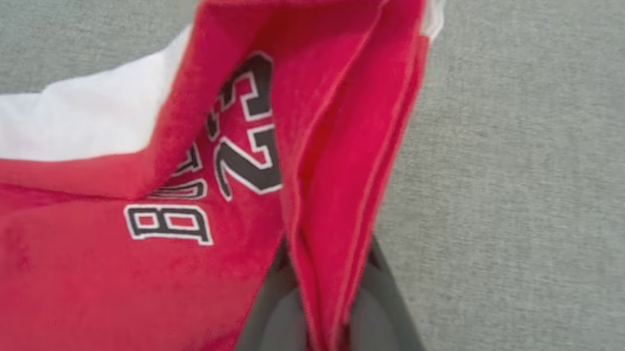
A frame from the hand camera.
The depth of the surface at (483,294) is 15.4 centimeters.
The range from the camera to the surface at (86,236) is 15.0 centimeters.
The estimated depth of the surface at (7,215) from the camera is 15.1 centimeters.
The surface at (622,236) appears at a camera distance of 16.6 centimeters.
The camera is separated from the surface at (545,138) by 18.0 centimeters.
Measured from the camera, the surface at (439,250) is 15.9 centimeters away.
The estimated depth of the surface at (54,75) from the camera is 18.1 centimeters.
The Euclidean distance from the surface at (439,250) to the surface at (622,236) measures 7.8 centimeters.
